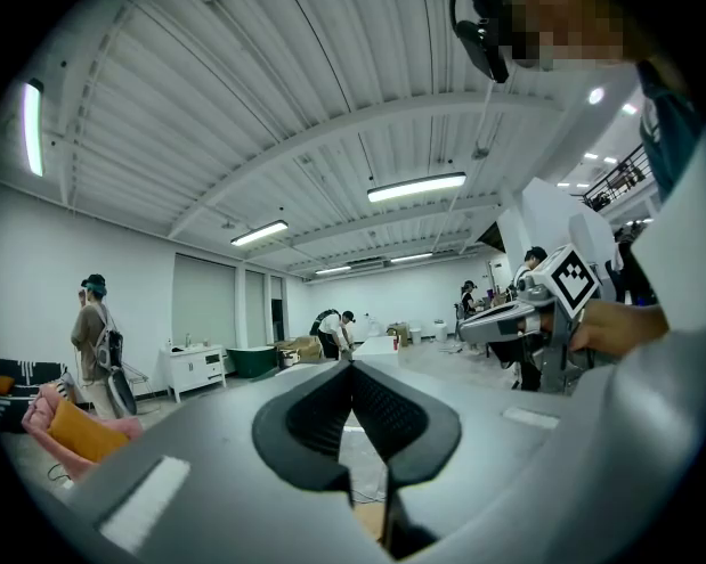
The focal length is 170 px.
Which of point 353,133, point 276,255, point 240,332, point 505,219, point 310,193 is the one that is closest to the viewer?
point 353,133

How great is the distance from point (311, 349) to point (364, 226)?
314.7 cm

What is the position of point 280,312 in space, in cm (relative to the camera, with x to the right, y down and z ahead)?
(-225.4, 95.6, 502.4)

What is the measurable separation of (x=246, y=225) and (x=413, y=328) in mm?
5139

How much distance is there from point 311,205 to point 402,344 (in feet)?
15.24

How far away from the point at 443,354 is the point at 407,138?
13.248ft

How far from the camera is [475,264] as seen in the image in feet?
15.66

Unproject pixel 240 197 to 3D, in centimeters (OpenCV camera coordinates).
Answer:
(-154.1, -115.1, 195.0)

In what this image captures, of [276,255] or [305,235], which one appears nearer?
[305,235]

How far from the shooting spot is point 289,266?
5.03m

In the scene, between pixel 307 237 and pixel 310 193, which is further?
pixel 307 237

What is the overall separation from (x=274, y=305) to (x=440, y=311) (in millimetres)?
5136

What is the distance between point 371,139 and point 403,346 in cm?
513.3

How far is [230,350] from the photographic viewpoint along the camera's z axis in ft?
9.49

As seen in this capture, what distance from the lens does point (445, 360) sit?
3.09m

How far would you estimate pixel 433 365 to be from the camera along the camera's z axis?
9.749 ft

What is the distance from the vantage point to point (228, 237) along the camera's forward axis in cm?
293.7

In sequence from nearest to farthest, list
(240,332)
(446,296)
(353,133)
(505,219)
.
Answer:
(353,133), (505,219), (240,332), (446,296)

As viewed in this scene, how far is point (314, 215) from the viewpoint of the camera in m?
2.76

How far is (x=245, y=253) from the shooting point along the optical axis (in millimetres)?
3771

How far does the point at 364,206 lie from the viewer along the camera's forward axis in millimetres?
2676

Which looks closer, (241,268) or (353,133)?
(353,133)

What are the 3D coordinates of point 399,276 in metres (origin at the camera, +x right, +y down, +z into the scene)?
(1.481, -0.181, 5.318)
